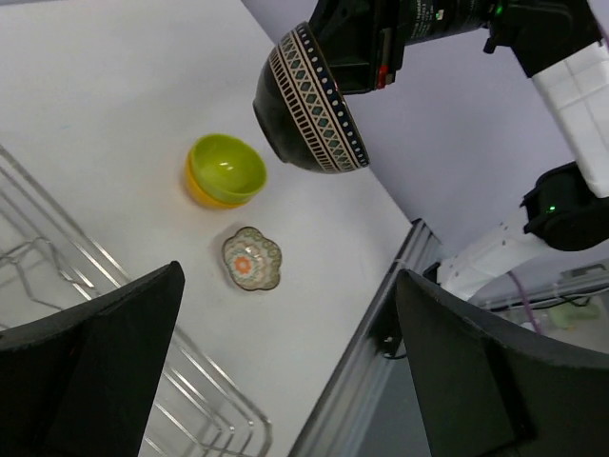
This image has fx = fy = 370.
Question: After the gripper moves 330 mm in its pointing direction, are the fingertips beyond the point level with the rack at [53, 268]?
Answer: yes

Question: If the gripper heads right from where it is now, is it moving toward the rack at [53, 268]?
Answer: no

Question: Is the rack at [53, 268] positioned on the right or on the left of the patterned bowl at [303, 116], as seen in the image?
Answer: left

